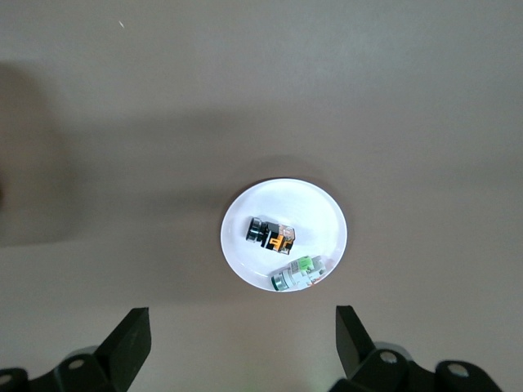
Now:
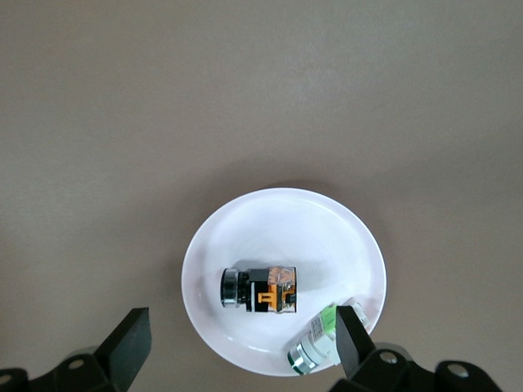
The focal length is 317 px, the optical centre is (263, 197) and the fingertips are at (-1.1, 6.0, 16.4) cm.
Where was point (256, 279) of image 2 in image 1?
[272, 230]
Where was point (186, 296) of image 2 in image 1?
[223, 227]
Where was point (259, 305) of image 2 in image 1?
[268, 245]
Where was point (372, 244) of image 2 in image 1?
[343, 228]
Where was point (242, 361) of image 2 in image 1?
[242, 275]
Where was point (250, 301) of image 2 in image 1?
[265, 241]
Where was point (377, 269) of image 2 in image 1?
[340, 243]
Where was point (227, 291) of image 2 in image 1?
[252, 232]
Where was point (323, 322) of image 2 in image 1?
[299, 265]
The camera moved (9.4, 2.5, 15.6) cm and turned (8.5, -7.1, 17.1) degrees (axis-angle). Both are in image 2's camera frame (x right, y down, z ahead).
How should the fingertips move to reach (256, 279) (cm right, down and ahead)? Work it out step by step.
In image 1: (272, 230)
Lens distortion: small
Without the rotation = (272, 230) rotated by (-8.5, 7.1, -17.1) degrees = (329, 268)
Parallax in x = 329 - 256 = 73 px
Pixels from centre = 329 - 263 = 66 px
Depth = (focal length × move right - pixels from centre × move ahead) / parallax = (317 × 9.4 - 66 × 15.6) / 73 = (2979.8 - 1029.6) / 73 = 1950.2 / 73 = 26.7 cm
Right of the camera = (x - centre x) × depth / focal length = (256 - 263) × 26.7 / 317 = -0.6 cm
Down from the camera = (y - centre y) × depth / focal length = (279 - 197) × 26.7 / 317 = 6.9 cm
From the fingertips = (right, down, depth) - fingertips = (-0.6, 6.9, 26.7) - (-1.1, 6.0, 16.4) = (0.5, 0.9, 10.3) cm
Between the fingers? no
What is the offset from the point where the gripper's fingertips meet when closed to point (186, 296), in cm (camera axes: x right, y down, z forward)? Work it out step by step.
In image 1: (223, 227)
Lens distortion: small
Without the rotation = (223, 227) rotated by (-8.5, 7.1, -17.1) degrees = (279, 279)
Parallax in x = 279 - 186 = 93 px
Pixels from centre = 279 - 263 = 16 px
Depth = (focal length × move right - pixels from centre × move ahead) / parallax = (317 × 9.4 - 16 × 15.6) / 93 = (2979.8 - 249.6) / 93 = 2730.2 / 93 = 29.4 cm
Right of the camera = (x - centre x) × depth / focal length = (186 - 263) × 29.4 / 317 = -7.1 cm
Down from the camera = (y - centre y) × depth / focal length = (296 - 197) × 29.4 / 317 = 9.2 cm
From the fingertips = (right, down, depth) - fingertips = (-7.1, 9.2, 29.4) - (-1.1, 6.0, 16.4) = (-6.0, 3.2, 13.0) cm
Between the fingers? no
